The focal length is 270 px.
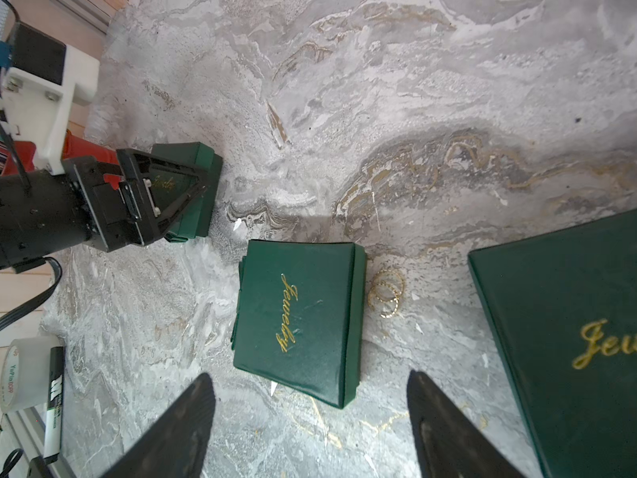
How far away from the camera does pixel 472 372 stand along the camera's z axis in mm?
148

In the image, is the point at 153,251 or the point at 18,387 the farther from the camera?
the point at 18,387

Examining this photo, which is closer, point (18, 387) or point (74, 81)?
point (74, 81)

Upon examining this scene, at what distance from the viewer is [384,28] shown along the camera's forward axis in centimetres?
20.7

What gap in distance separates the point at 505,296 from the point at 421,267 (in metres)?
0.06

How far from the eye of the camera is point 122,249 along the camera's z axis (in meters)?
0.36

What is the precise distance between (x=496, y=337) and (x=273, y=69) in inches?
10.80

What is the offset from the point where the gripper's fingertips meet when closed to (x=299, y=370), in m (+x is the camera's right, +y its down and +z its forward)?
(-0.010, 0.024, 0.065)

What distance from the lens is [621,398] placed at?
97 millimetres

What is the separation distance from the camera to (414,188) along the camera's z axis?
17.8 cm

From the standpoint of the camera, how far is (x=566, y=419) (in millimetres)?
103

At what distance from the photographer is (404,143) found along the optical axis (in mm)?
186

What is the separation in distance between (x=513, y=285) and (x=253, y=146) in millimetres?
233

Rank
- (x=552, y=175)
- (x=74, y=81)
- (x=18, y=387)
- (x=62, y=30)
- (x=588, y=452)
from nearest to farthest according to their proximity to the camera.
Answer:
(x=588, y=452) < (x=552, y=175) < (x=74, y=81) < (x=18, y=387) < (x=62, y=30)

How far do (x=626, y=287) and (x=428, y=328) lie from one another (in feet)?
0.28

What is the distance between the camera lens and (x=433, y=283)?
0.539 ft

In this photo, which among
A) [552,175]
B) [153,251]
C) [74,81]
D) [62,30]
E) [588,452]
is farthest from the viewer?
[62,30]

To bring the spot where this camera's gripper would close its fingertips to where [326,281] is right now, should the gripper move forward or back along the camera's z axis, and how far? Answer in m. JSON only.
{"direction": "forward", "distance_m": 0.066}

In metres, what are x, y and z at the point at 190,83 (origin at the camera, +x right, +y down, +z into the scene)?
(-0.165, -0.186, 0.339)

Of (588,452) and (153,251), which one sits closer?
(588,452)

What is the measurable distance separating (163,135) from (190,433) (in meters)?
0.38

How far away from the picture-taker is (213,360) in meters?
0.25

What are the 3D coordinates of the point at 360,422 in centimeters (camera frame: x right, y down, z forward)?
(2.7, 11.0, 17.4)

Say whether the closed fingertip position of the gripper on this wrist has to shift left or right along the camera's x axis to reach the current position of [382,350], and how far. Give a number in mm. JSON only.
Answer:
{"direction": "right", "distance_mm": 42}

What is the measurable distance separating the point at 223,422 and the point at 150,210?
0.18m

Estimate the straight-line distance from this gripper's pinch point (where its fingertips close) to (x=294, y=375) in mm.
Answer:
74

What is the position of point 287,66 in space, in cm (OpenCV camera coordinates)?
(-3.0, -15.4, 25.4)
